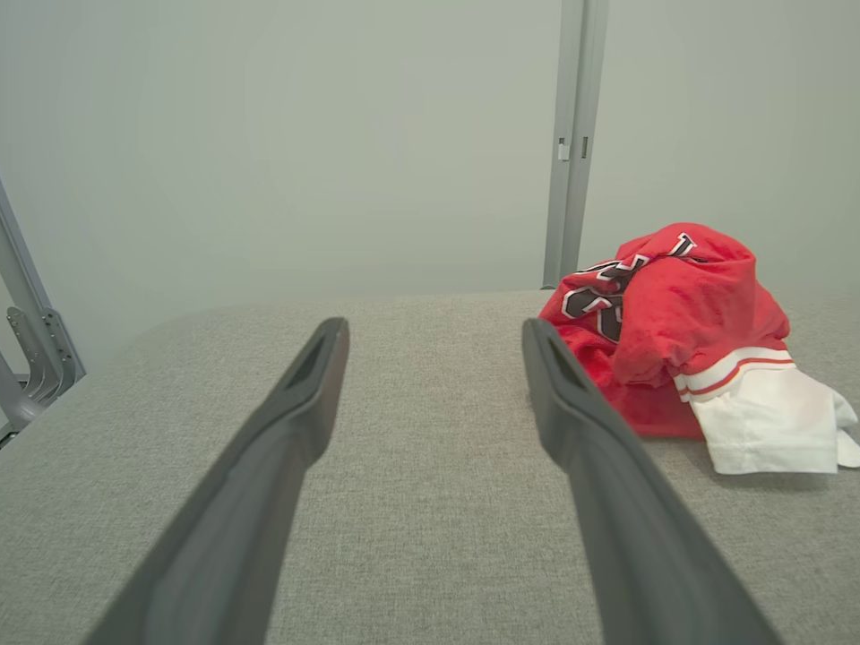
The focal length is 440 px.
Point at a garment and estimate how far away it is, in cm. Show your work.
Location: (672, 313)
Edge pixels: (620, 246), (767, 472)
Size in pixels = √((767 - 620)² + (472 - 246)²) = 270 px
Physical size ≈ 15.5 cm
Distance from the camera = focal length × physical size / size in pixels = 440 × 15.5 / 270 = 25.3 cm
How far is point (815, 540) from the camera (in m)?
0.216
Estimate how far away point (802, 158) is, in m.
0.735
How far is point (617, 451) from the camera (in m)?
0.071
